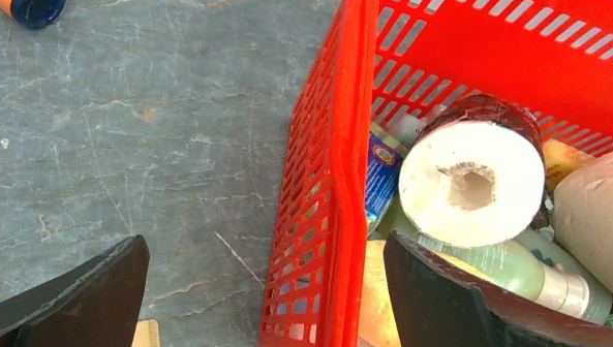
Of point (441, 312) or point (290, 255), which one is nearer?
point (441, 312)

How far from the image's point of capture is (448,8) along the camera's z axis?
36.2 centimetres

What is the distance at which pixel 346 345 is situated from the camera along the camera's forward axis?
173 mm

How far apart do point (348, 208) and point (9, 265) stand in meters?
0.302

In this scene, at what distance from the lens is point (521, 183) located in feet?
1.049

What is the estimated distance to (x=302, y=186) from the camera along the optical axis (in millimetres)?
332

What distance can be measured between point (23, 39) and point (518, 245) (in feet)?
1.633

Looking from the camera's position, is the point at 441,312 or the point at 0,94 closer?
the point at 441,312

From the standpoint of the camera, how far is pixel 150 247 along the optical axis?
1.264 ft

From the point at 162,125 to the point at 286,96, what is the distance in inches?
5.53

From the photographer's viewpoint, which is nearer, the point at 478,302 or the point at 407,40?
the point at 478,302

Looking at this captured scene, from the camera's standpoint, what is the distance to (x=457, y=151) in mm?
327

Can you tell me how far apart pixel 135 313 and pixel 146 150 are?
312 millimetres

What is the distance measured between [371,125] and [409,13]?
99 millimetres

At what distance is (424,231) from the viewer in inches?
14.01

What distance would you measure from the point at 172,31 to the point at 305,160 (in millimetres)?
234

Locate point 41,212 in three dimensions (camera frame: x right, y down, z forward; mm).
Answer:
(-226, 33, 362)

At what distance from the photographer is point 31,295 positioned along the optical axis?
89 millimetres

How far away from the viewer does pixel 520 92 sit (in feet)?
1.442

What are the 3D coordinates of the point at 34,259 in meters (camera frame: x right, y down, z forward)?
(-0.224, 0.071, 0.348)

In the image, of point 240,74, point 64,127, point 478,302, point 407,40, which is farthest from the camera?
point 240,74

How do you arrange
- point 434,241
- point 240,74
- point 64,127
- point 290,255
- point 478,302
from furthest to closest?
point 240,74 → point 64,127 → point 434,241 → point 290,255 → point 478,302

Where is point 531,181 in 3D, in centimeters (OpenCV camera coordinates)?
(15.4, 0.6, 31.7)
